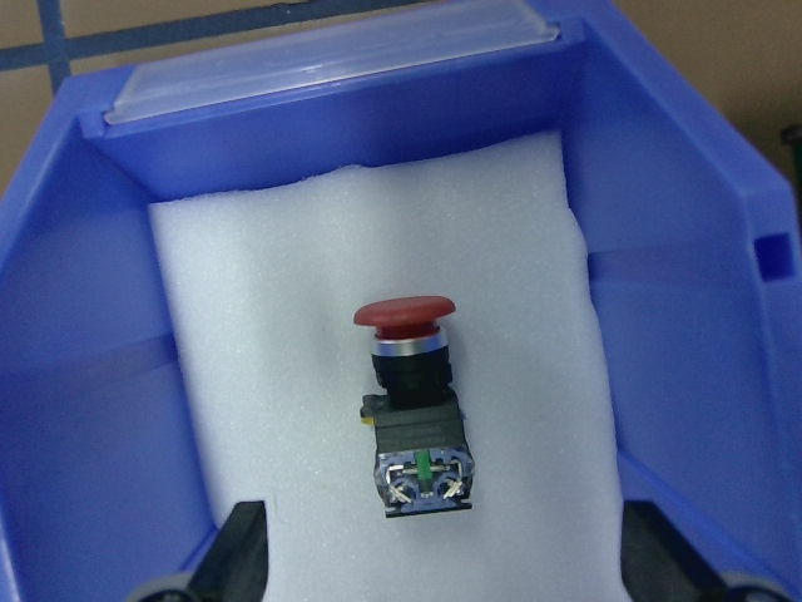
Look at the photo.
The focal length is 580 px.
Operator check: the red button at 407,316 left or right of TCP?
I'd say left.

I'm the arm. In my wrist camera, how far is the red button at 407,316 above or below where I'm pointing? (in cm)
Target offset 4.7 centimeters up.

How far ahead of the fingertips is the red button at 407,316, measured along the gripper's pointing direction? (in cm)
About 5.1 centimeters.

